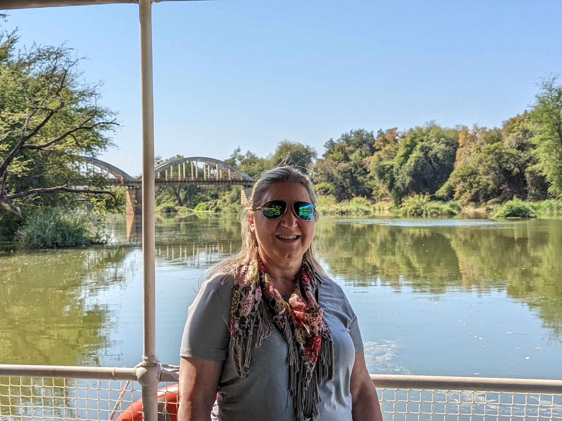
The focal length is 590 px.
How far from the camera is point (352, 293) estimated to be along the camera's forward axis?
1101 centimetres

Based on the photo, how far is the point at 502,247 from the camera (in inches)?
651

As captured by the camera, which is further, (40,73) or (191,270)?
(40,73)

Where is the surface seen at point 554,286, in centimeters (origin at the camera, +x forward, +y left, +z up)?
(1228, -567, -157)

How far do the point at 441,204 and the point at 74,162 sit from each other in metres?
17.8

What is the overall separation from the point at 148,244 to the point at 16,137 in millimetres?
15617

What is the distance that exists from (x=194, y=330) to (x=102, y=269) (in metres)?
12.0

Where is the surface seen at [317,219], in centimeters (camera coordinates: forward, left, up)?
(119, -7, -2)

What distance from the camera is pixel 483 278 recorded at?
42.2 ft

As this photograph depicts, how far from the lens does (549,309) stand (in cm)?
1040

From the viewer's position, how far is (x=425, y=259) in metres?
15.1

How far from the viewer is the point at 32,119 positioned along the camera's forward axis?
15.7 m

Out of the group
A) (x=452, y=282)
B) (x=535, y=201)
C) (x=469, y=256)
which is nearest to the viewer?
(x=452, y=282)

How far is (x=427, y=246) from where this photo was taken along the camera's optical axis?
17042 millimetres

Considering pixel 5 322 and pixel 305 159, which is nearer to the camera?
pixel 305 159

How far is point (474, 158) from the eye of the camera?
2562 centimetres

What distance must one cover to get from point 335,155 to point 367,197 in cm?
268

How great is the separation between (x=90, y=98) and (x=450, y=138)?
68.6 feet

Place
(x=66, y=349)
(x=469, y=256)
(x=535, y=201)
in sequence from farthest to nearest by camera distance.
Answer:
1. (x=535, y=201)
2. (x=469, y=256)
3. (x=66, y=349)

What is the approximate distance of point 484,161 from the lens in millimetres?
24880

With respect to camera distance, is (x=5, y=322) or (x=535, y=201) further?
(x=535, y=201)

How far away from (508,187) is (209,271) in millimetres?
27863

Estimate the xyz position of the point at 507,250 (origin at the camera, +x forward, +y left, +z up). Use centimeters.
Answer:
(1603, -614, -110)
